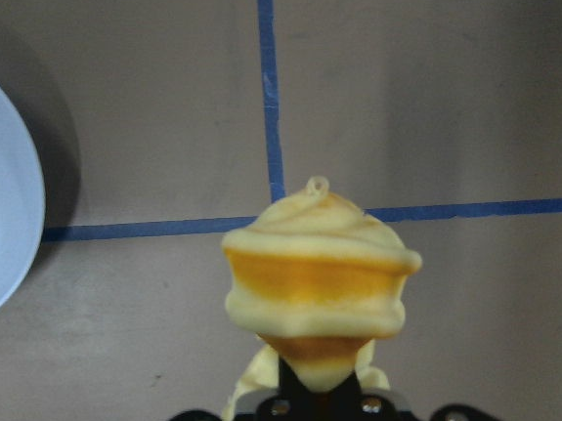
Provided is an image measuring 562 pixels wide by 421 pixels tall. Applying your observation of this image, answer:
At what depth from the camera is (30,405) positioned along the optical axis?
331mm

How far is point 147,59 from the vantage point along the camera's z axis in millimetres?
288

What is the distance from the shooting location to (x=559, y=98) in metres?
0.303

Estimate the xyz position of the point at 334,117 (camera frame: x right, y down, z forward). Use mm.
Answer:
(35, -61, 300)

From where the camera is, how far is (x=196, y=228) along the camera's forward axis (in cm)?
31.0

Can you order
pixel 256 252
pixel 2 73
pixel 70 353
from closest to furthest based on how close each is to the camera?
pixel 256 252
pixel 2 73
pixel 70 353

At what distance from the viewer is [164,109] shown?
11.59 inches

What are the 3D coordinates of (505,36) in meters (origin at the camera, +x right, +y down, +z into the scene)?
(0.146, -0.113, 0.294)

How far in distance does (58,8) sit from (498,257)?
1.103 ft

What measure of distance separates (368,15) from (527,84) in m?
0.115

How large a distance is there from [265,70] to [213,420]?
0.232 meters

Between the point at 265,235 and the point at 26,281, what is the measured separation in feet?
0.852

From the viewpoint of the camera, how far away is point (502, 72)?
298 mm

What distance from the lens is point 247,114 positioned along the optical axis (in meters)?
0.297

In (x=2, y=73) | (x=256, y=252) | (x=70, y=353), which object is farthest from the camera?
(x=70, y=353)

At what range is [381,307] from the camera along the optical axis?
0.123 meters

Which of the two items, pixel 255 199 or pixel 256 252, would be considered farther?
pixel 255 199

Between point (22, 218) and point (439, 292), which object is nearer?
point (22, 218)

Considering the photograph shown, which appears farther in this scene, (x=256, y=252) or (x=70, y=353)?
(x=70, y=353)

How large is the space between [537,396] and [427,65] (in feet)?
0.851

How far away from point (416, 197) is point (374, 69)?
9.0cm

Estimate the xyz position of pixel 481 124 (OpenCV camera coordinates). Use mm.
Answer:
(134, -58, 304)

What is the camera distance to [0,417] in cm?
33.2
